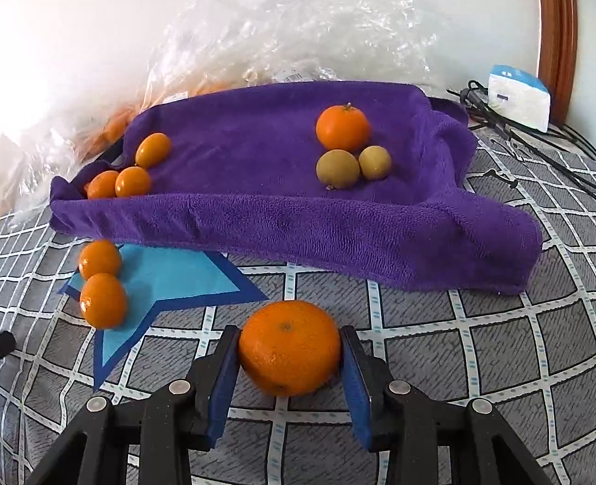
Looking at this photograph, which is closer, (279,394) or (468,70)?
(279,394)

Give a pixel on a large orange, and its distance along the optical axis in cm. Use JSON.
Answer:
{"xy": [288, 356], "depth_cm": 9.6}

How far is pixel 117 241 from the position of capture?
18.9 centimetres

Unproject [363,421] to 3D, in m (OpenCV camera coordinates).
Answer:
(0.019, 0.049, 0.066)

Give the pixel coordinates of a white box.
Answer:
(518, 97)

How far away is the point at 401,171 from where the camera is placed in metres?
0.19

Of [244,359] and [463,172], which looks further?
[463,172]

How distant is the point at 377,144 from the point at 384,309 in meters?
0.15

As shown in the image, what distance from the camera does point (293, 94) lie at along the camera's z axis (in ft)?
0.92

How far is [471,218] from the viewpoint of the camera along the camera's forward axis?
112 millimetres

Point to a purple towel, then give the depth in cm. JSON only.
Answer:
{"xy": [284, 205], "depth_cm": 13.7}

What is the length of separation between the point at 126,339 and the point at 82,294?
3.9 cm

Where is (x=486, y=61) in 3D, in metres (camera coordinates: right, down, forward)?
(0.322, -0.314, 0.330)

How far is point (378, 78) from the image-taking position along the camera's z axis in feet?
1.04

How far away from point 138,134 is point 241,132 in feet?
0.44

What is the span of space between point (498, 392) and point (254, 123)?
308 millimetres

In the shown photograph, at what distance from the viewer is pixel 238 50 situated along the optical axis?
338 millimetres

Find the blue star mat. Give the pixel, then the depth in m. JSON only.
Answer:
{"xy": [172, 279], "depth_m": 0.161}

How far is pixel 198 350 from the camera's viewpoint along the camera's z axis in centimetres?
12.8

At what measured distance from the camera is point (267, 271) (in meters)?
0.16

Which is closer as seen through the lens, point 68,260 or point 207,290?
point 207,290
